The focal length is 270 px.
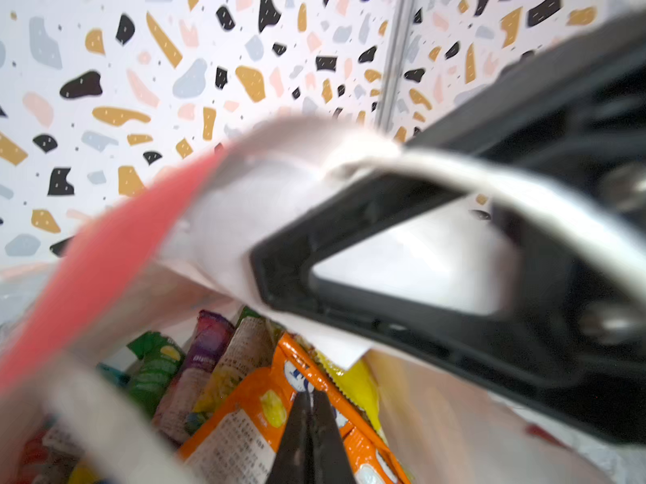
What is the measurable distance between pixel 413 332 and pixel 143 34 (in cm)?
47.3

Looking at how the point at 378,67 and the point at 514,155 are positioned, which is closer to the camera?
the point at 514,155

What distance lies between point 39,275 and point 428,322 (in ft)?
1.781

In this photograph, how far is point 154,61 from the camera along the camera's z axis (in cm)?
37.7

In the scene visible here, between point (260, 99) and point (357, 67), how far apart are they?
0.758ft

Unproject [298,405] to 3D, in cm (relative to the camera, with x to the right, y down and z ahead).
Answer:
(-0.8, 4.8, 8.2)

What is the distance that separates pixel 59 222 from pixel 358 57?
0.598 metres

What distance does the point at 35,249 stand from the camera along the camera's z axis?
15.41 inches

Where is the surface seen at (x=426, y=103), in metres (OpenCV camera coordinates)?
(0.226, -0.281, 0.614)

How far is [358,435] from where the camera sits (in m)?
0.147

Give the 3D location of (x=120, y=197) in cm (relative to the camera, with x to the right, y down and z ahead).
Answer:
(-32.7, -6.6, 43.1)

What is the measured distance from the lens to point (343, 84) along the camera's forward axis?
0.588 m

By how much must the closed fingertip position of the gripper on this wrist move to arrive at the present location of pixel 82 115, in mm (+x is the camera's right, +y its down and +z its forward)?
(-314, -211, 265)

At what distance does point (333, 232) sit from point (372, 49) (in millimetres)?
653

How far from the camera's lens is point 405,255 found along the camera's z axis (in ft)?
0.203

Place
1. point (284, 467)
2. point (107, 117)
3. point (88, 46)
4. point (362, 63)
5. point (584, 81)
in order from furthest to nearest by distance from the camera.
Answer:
point (362, 63), point (107, 117), point (88, 46), point (284, 467), point (584, 81)

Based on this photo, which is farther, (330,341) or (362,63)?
(362,63)

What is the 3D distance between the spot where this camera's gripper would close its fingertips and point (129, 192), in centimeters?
48.4

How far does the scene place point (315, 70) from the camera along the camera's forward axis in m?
0.533

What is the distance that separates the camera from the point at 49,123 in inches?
13.41

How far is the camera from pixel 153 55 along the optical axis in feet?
1.225

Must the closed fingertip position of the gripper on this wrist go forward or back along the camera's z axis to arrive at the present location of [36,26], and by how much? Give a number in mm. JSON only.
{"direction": "forward", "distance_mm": 208}

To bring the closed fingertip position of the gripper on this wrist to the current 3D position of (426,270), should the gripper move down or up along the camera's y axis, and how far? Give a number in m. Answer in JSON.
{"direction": "up", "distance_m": 0.049}

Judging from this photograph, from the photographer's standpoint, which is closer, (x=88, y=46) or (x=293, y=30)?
(x=88, y=46)

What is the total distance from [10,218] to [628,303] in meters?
0.570

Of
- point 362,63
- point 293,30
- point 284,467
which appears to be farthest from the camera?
point 362,63

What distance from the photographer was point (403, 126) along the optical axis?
673 millimetres
